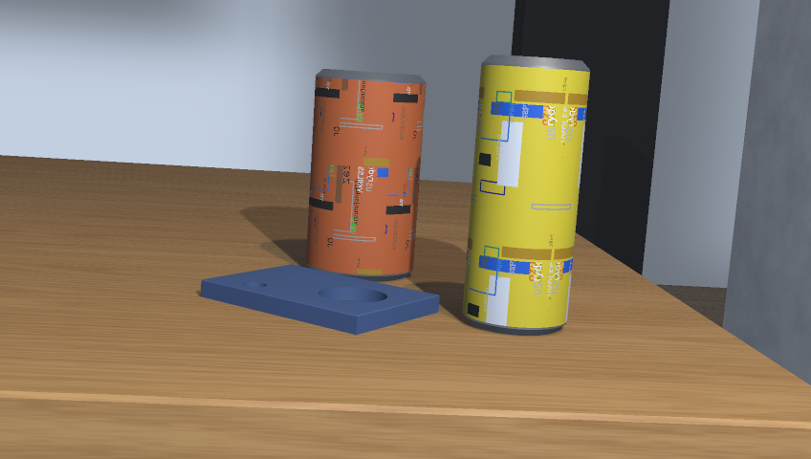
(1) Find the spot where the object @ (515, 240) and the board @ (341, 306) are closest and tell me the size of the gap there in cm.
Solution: 1.5
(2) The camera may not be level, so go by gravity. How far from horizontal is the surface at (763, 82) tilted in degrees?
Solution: 90
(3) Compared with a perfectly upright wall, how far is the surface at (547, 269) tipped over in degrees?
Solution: 0
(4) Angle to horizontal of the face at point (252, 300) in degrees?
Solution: 90
